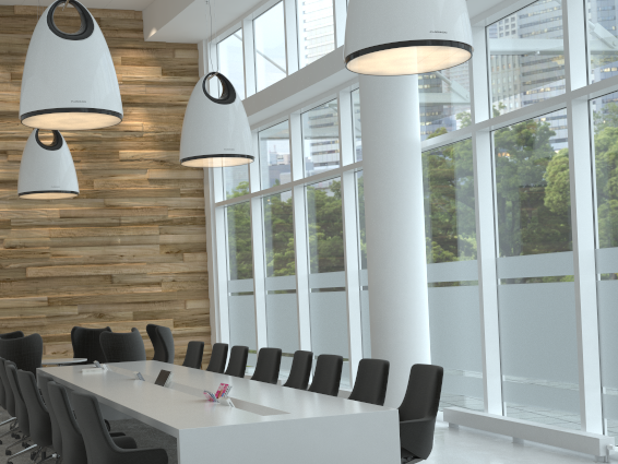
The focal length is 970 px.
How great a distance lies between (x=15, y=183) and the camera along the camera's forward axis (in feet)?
53.9

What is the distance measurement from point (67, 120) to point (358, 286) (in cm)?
592

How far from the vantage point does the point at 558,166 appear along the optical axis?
9.29 m

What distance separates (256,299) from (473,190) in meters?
6.09

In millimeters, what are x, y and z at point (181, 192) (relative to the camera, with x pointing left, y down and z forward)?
(2308, -711, 17506)

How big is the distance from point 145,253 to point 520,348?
29.2 ft

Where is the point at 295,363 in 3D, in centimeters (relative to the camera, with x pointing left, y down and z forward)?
(13, 127, 936)

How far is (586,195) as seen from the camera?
8818 mm

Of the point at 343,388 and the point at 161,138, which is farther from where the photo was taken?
the point at 161,138

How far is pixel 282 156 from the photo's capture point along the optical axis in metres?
15.3

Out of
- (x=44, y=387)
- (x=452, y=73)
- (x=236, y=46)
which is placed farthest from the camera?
(x=236, y=46)

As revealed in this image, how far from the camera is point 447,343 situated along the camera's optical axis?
36.7 ft

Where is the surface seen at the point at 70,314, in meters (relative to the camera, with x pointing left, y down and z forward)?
(4.17, 1.44, 16.61)

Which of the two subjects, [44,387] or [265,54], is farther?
[265,54]

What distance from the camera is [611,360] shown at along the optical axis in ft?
28.2

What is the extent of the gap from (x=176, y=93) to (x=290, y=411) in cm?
1195

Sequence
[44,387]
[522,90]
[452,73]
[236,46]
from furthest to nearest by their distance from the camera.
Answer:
[236,46], [452,73], [522,90], [44,387]

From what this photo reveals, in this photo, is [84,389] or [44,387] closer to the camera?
[44,387]

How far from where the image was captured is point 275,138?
15.5 meters

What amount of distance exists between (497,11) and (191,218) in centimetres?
879

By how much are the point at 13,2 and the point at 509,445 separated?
1171 centimetres

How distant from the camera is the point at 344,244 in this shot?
13178 mm

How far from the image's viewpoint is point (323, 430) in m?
6.15
